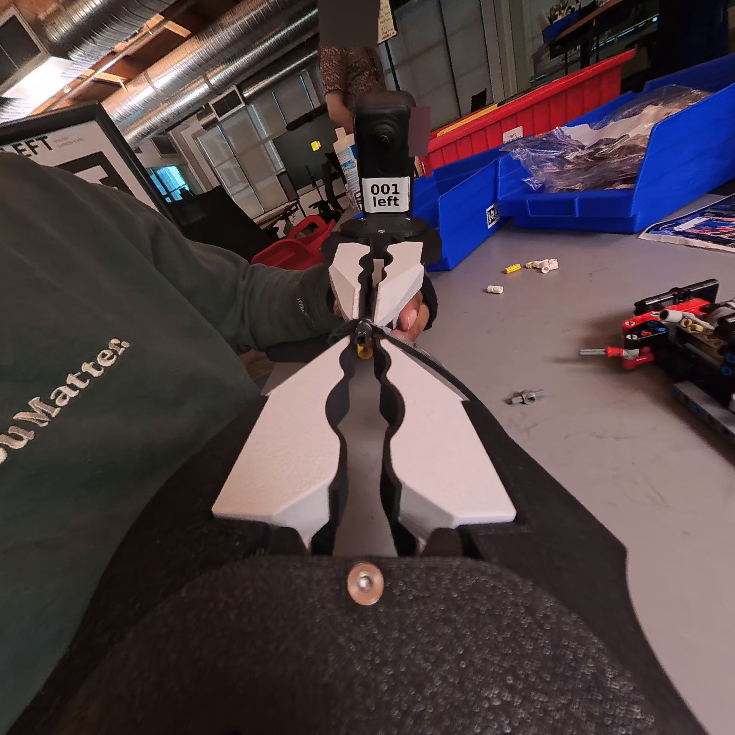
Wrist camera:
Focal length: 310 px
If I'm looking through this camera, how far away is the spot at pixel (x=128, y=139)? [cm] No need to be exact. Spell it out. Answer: Four hundred sixty-eight centimetres.
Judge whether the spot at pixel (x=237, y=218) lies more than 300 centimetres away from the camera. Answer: No.
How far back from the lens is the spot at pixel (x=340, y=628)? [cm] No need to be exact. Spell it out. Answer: Four centimetres.
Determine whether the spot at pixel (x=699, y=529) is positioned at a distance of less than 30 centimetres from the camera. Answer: Yes.
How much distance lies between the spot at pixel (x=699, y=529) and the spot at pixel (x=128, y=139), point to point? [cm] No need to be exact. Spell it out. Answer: Six hundred eighty-eight centimetres.
